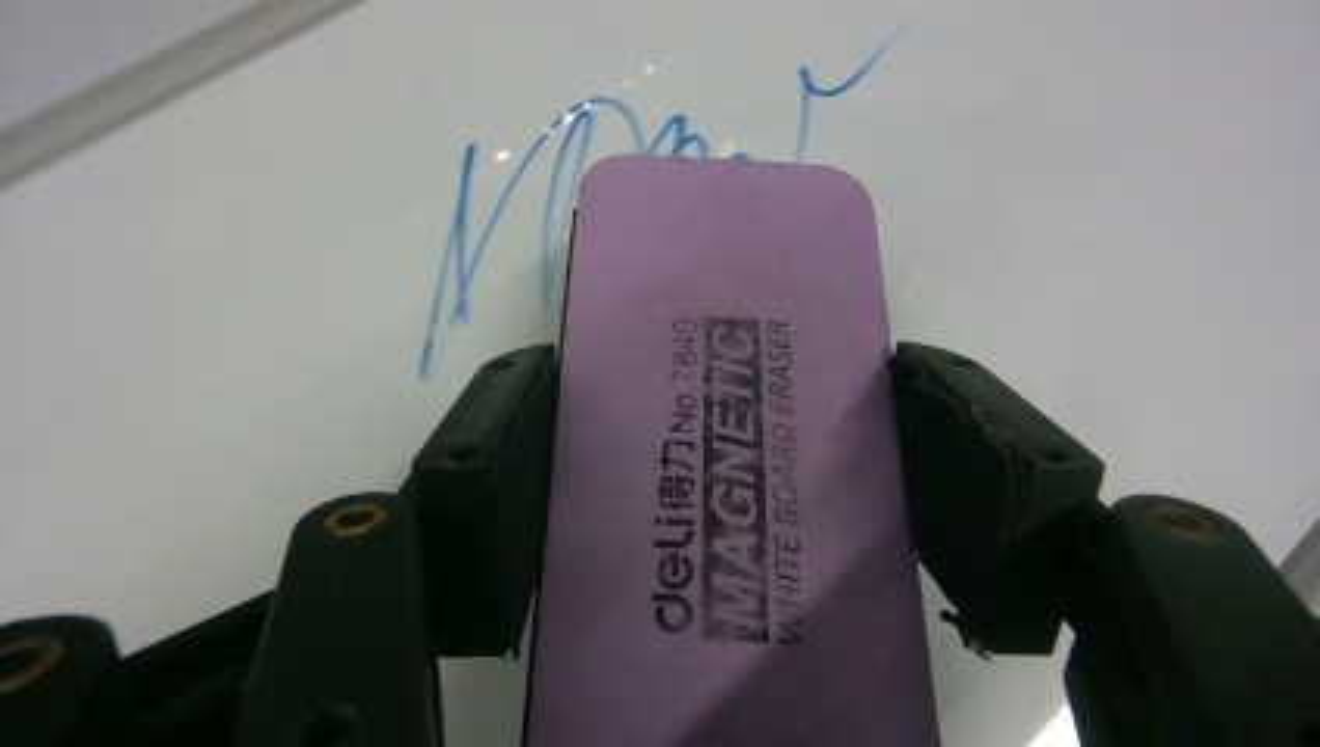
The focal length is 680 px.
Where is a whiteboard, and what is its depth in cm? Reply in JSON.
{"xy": [281, 256], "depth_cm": 14.9}
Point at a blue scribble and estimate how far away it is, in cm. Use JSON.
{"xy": [459, 247], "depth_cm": 14.8}
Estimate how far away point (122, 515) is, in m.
0.126
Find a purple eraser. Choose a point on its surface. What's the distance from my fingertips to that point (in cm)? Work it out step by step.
Where the fingertips would meet: pixel (717, 418), depth ≈ 11.4 cm
Purple eraser: pixel (730, 630), depth ≈ 7.6 cm
Forward = object depth - fingertip depth = 7.6 - 11.4 = -3.8 cm
Right of the fingertips ≈ -0.2 cm
Down from the fingertips ≈ 2.1 cm
Distance = √(forward² + right² + down²) = √((-3.8)² + (-0.2)² + 2.1²) = 4.3 cm
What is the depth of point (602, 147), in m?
0.158
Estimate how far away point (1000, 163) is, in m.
0.153
